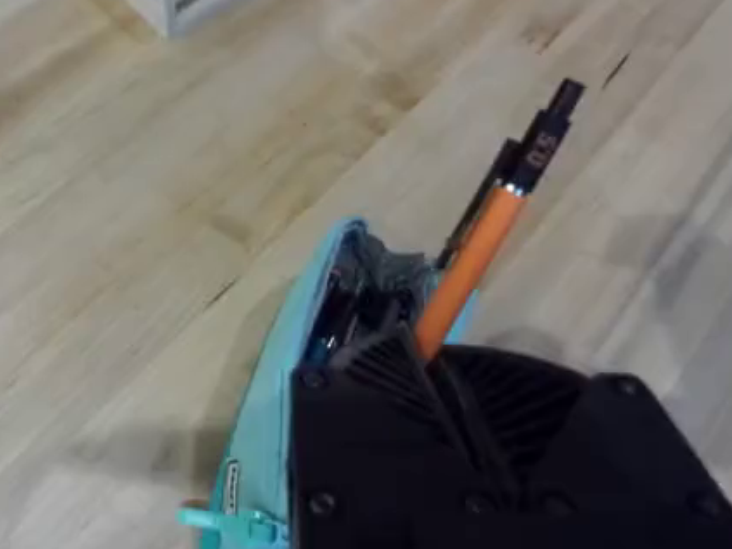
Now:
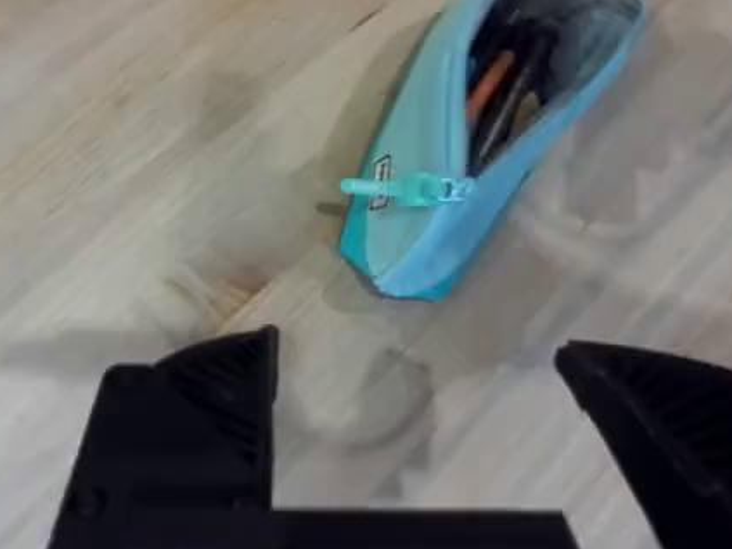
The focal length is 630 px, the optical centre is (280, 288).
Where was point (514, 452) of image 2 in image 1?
out of view
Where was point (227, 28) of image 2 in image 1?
[79, 324]
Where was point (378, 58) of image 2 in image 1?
[236, 331]
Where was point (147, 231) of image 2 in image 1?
out of view
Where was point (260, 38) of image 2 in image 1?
[113, 329]
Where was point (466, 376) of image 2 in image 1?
out of view
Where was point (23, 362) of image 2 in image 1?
out of view
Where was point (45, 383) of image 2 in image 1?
out of view
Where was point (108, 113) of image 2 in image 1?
out of view
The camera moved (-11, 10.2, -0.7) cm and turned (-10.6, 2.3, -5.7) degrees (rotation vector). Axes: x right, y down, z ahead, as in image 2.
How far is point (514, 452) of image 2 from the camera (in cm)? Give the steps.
In image 1: out of view, so can't triangulate
Depth ≈ 40.6 cm
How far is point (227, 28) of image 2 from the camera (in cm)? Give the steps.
In image 1: (79, 324)
Lens distortion: small
With the camera's turn undone = (79, 324) rotated by (10.6, -2.3, 5.7) degrees = (52, 185)
Disparity in x = 52 - 227 = -175 px
Pixels from centre = 52 - 280 = -228 px
Depth = (focal length · move right - pixels from centre · move ahead) / disparity = (630 · (-11) - (-228) · (-0.7)) / (-175) = (-6930 - 159.6) / (-175) = -7089.6 / (-175) = 40.5 cm
